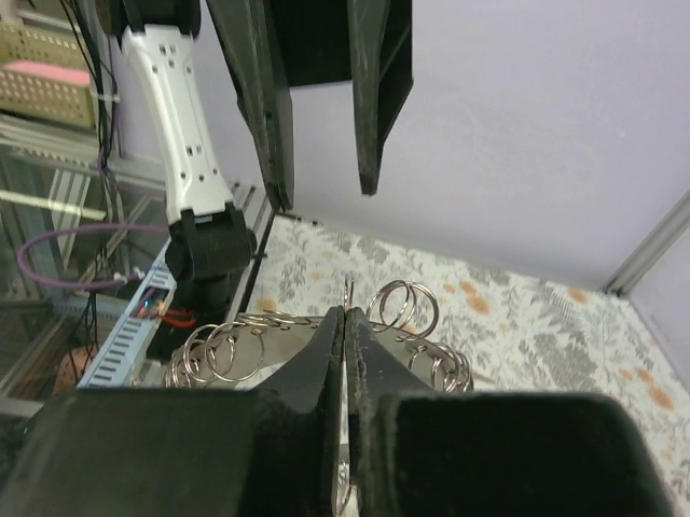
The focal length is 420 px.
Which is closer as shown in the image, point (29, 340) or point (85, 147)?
point (29, 340)

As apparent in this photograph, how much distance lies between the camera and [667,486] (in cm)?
52.2

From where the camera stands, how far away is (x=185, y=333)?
501mm

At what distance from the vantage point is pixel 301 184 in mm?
774

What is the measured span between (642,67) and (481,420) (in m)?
0.782

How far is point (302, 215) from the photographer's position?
0.818 m

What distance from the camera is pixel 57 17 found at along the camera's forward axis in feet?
3.425

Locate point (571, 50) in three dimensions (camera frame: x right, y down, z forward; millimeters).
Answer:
(325, -311, 607)

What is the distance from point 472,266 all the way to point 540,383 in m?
0.246

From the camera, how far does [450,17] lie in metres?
0.589

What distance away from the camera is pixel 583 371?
25.19 inches

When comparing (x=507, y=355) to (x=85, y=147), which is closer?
(x=507, y=355)

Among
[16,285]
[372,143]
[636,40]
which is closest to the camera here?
[372,143]

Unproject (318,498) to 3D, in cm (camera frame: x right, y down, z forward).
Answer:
(-0.4, 3.5, 6.2)

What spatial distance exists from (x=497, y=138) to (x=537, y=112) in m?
0.070

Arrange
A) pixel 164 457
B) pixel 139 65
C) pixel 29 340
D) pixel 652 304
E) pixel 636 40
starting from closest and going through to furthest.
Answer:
pixel 164 457
pixel 139 65
pixel 29 340
pixel 636 40
pixel 652 304

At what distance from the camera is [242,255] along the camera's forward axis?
46.7cm

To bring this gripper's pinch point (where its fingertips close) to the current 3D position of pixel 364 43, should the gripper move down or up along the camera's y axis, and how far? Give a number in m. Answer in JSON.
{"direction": "up", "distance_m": 0.090}

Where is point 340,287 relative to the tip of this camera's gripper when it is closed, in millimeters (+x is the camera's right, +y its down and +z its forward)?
(-12, 17, 492)

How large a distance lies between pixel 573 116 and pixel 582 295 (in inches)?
13.15

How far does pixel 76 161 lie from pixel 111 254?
9.65 inches

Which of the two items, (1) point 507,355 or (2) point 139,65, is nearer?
(2) point 139,65

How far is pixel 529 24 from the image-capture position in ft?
1.931

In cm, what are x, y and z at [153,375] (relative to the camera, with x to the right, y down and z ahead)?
(-21.3, 12.2, 45.8)

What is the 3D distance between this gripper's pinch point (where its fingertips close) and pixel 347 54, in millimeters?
116

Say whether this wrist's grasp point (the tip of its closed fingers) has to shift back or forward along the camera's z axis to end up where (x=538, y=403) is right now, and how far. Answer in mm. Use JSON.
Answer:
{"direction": "back", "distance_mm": 116}

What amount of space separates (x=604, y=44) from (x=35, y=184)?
2.906ft
